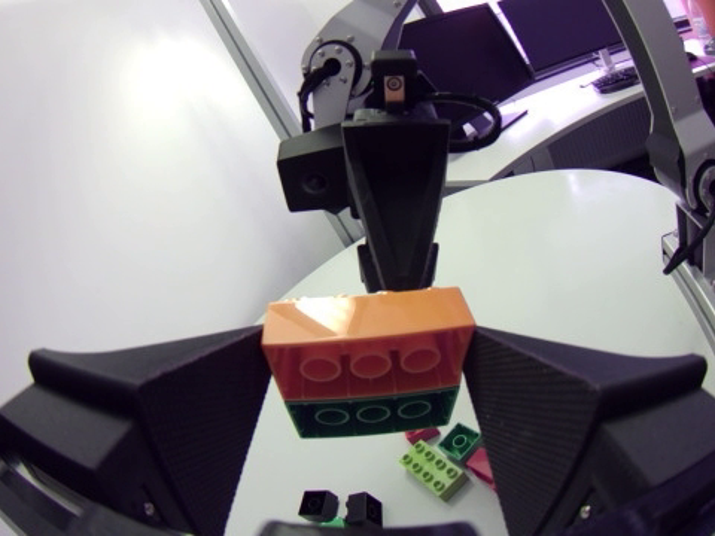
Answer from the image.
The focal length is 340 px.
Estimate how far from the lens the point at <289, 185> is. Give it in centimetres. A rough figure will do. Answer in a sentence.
The depth of the point at <289, 185> is 20 cm.
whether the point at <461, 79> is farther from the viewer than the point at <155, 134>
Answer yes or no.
yes
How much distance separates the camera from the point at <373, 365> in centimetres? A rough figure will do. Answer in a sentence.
The z-distance from the camera to the point at <373, 365> is 11 cm.
